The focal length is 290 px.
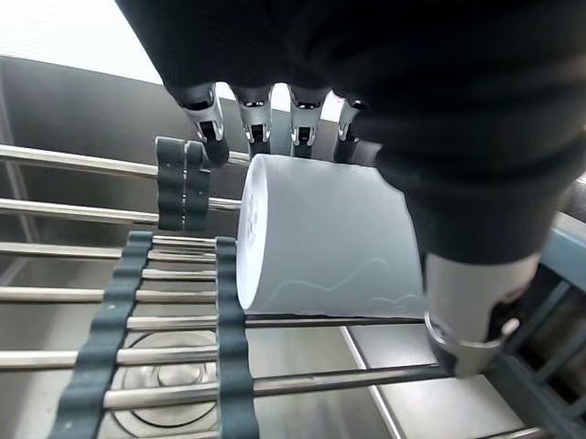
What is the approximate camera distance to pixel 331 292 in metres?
0.12

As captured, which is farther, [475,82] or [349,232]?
[349,232]

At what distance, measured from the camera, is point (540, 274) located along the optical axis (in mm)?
160

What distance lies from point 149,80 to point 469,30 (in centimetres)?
34.9

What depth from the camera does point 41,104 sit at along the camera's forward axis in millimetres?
287

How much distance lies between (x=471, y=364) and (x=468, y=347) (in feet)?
0.03

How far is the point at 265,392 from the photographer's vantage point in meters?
0.11

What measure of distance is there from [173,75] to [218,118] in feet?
0.19

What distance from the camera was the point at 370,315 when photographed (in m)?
0.14

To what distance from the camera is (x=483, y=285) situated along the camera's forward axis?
0.218 ft

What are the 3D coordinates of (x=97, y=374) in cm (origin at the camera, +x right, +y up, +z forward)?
(-7.3, -5.0, 10.2)

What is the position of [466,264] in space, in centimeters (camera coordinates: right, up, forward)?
(3.8, -0.7, 6.4)

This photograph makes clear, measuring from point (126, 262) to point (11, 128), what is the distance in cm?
24.8

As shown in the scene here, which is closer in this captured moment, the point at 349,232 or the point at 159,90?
the point at 349,232

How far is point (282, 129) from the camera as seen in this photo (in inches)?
13.68

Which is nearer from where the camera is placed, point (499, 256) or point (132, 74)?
point (499, 256)

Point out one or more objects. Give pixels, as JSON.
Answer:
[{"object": "cup", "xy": [320, 241]}]

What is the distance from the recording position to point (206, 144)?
15.2 cm
